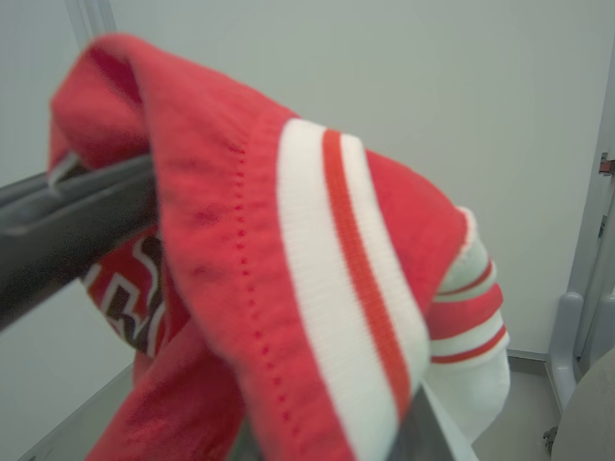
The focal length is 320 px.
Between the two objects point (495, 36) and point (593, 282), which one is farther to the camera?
point (593, 282)

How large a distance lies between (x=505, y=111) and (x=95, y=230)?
603 millimetres

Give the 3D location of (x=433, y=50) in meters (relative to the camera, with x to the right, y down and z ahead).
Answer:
(0.211, -0.301, 0.505)

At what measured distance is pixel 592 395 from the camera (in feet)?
1.089

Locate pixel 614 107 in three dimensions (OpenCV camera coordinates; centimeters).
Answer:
(47.3, -19.1, 43.4)

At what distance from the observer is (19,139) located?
56.0 cm

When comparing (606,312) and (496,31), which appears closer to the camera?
(496,31)

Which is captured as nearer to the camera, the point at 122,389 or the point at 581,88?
the point at 581,88

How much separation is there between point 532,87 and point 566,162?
138 mm

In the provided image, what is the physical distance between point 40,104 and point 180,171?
737mm

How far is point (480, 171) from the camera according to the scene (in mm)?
543

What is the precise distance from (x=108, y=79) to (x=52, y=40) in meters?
0.758

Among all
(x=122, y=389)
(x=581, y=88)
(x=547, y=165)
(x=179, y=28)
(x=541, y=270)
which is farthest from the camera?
(x=122, y=389)

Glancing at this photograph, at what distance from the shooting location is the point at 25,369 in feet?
1.923

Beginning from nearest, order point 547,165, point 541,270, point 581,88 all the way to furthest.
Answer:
point 581,88 < point 547,165 < point 541,270

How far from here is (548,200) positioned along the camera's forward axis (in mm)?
515

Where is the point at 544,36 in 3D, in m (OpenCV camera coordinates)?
(0.361, -0.296, 0.439)

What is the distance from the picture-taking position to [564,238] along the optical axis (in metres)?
0.525

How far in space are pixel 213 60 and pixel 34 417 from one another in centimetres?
78.2

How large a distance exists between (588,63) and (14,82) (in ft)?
3.070

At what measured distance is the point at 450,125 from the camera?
53.7 cm

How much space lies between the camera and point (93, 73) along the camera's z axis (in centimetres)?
6.5

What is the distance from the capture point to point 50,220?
61mm
